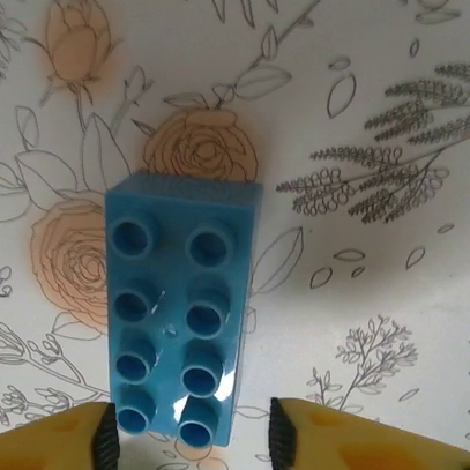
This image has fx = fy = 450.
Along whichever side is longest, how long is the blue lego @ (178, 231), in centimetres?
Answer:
About 6.3 cm.
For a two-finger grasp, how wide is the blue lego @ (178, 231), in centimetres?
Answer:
About 3.0 cm.
